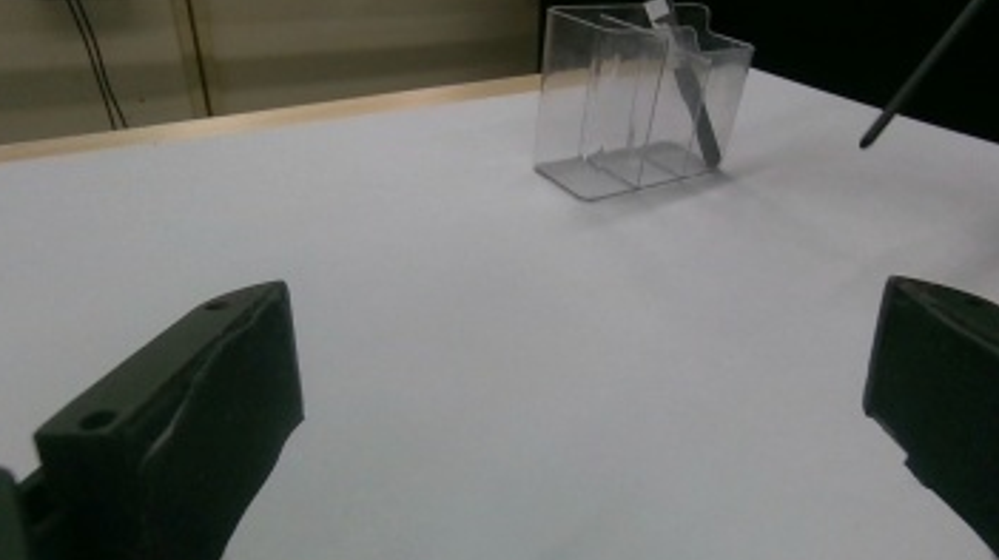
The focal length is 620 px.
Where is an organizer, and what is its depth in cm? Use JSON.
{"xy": [638, 81], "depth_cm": 34.1}
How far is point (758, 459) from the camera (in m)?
0.21
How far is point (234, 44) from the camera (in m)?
1.35
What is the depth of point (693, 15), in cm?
41.0
